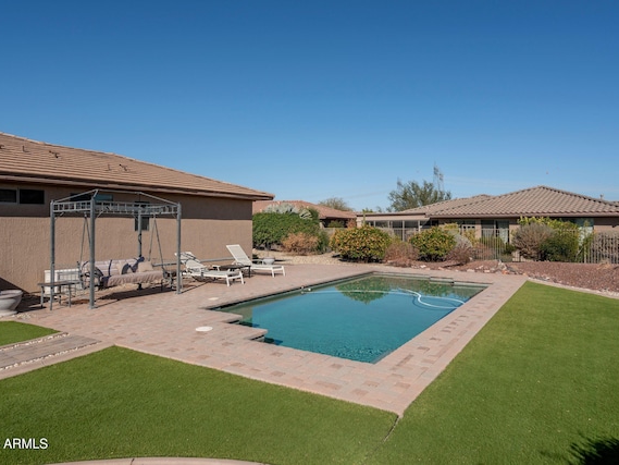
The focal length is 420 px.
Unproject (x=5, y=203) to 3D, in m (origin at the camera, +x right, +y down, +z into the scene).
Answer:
(-8.39, -0.81, 11.87)

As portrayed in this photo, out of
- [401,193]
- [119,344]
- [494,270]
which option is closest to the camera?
[119,344]

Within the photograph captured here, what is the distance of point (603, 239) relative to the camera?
2017 centimetres

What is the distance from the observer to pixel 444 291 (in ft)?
49.1

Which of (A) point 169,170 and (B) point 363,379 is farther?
(A) point 169,170

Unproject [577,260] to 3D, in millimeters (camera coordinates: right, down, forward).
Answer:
(13135, 1390, 20514)

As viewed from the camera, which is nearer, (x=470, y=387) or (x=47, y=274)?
(x=470, y=387)

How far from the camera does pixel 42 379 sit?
577 cm

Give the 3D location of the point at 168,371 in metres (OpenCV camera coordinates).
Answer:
(-2.00, 1.97, 6.03)

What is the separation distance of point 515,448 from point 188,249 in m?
15.1

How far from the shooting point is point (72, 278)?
12007 mm

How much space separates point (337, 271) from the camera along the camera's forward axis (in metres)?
19.0

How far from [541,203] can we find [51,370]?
3116cm

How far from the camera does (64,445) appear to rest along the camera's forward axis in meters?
4.01

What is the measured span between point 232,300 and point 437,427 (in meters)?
8.13

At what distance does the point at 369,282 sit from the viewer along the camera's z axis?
17.4m

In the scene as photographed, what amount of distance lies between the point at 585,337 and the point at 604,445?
477 centimetres

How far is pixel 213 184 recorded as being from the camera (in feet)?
64.2

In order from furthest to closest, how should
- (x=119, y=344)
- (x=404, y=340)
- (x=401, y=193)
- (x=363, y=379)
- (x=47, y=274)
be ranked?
(x=401, y=193), (x=47, y=274), (x=404, y=340), (x=119, y=344), (x=363, y=379)

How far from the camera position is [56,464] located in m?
3.70

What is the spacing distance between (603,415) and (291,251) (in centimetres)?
2534

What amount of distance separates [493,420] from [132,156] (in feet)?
64.1

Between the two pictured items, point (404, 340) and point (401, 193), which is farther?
point (401, 193)
